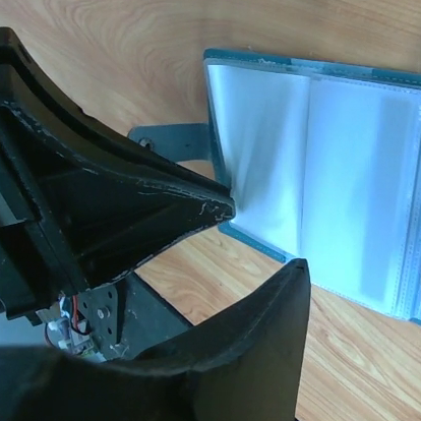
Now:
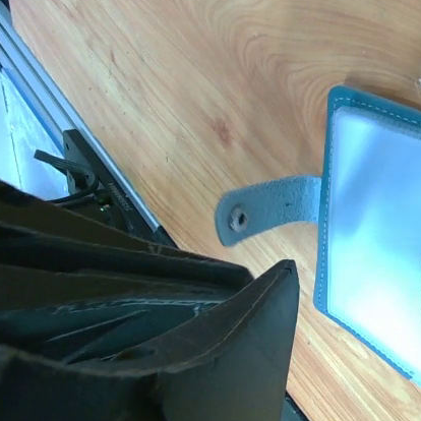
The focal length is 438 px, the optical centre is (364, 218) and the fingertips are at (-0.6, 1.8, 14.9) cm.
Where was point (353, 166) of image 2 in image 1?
[228, 104]
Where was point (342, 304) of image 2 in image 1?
[235, 221]
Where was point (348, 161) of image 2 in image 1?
[224, 101]
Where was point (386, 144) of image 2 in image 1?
[243, 80]
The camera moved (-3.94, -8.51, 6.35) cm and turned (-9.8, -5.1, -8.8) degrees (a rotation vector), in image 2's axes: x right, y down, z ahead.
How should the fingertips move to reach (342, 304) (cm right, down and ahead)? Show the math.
Match in image 1: (235, 221)
Lens distortion: small
With the camera's turn undone = (235, 221) rotated by (9.8, 5.1, 8.8) degrees = (281, 130)
Parallax in y = 130 - 304 = -174 px
Pixels from centre = 130 - 218 = -88 px
Depth = (focal length * move down - pixels from centre * move ahead) / parallax = (438 * (-8.51) - (-88) * 6.35) / (-174) = (-3727.38 - (-558.8)) / (-174) = -3168.58 / (-174) = 18.2 cm
Right of the camera = (x - centre x) * depth / focal length = (342 - 364) * 18.2 / 438 = -0.9 cm
Down from the camera = (y - centre y) * depth / focal length = (304 - 218) * 18.2 / 438 = 3.6 cm
From the fingertips = (right, down, depth) - fingertips = (-0.9, 3.6, 18.2) - (-0.6, 1.8, 14.9) = (-0.3, 1.8, 3.3) cm
Between the fingers? no
